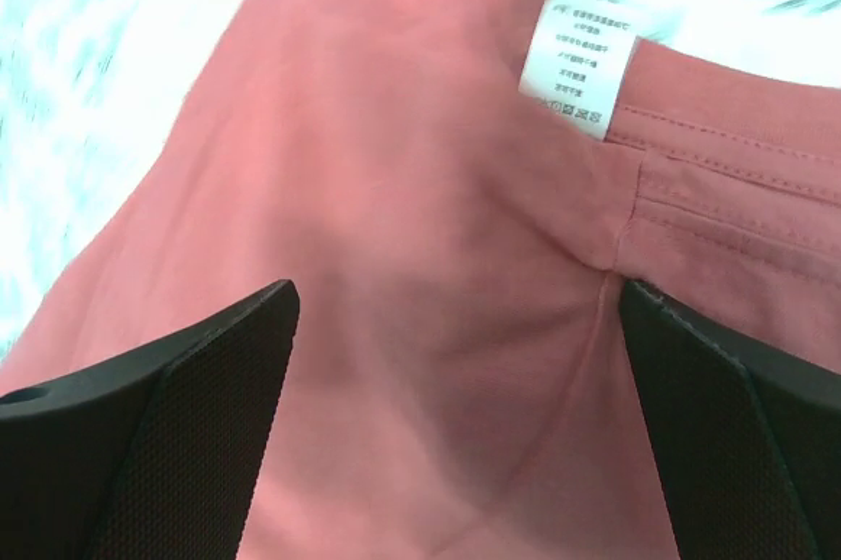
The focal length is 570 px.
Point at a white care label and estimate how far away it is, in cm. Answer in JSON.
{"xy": [584, 39], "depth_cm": 15.6}
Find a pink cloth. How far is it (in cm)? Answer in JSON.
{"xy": [358, 154], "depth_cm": 16.5}
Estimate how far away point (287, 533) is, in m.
0.169
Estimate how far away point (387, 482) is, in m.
0.162
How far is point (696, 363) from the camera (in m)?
0.101
